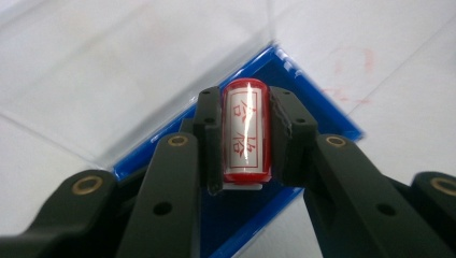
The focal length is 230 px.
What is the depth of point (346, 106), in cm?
16.4
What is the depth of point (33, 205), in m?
0.148
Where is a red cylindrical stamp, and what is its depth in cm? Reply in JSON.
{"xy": [245, 92], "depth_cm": 10.7}
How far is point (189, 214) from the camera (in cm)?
5.3
